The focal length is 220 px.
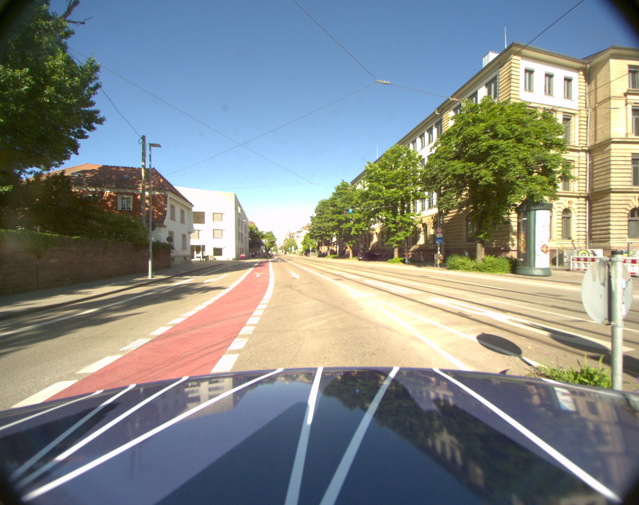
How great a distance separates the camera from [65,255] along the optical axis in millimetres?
10903

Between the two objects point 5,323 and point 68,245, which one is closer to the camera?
point 5,323

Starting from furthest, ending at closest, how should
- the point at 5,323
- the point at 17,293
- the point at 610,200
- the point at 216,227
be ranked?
the point at 216,227, the point at 610,200, the point at 17,293, the point at 5,323

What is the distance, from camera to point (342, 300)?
782 cm

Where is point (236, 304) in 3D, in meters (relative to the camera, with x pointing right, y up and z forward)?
(-2.88, -1.69, 7.64)

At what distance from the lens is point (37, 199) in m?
11.0

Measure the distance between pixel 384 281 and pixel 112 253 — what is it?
55.4 feet

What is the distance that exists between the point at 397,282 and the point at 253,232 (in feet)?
240

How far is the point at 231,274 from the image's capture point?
1768cm

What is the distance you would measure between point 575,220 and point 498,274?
1538 cm

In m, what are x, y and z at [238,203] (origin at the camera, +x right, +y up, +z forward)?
(-18.10, 11.20, 49.12)

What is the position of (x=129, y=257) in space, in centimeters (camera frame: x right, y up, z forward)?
(-1356, -17, 1591)

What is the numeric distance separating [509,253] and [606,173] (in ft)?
38.3

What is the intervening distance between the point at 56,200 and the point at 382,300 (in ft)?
63.6

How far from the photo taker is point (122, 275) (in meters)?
15.1

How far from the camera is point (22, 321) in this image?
253 inches

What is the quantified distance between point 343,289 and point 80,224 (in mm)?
15593

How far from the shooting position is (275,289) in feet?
34.0

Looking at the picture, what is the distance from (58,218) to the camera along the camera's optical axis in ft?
41.1

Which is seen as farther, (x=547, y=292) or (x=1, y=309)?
(x=547, y=292)

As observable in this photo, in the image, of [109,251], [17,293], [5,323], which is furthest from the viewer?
[109,251]

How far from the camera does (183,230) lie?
92.9 feet

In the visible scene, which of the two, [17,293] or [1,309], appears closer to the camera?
[1,309]
